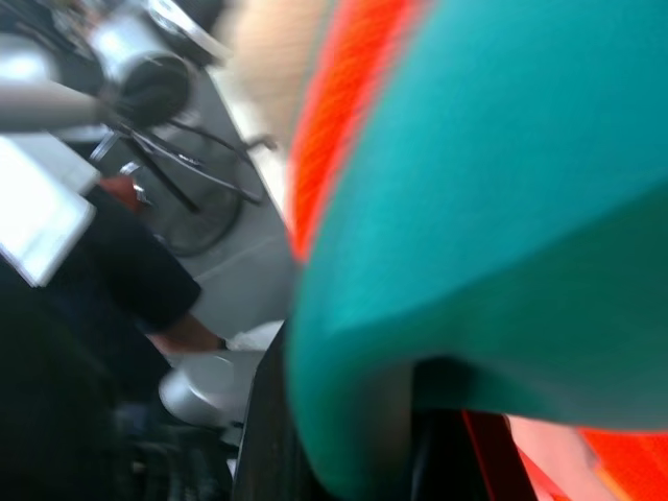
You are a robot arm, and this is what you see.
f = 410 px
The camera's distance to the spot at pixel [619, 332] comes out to 0.04 metres.
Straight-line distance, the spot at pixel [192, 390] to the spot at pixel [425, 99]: 0.46 metres.
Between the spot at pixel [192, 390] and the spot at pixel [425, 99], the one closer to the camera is the spot at pixel [425, 99].
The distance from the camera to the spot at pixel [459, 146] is 0.04 metres.
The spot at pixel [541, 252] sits 0.04 metres from the camera.
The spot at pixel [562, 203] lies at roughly 0.04 metres from the camera.
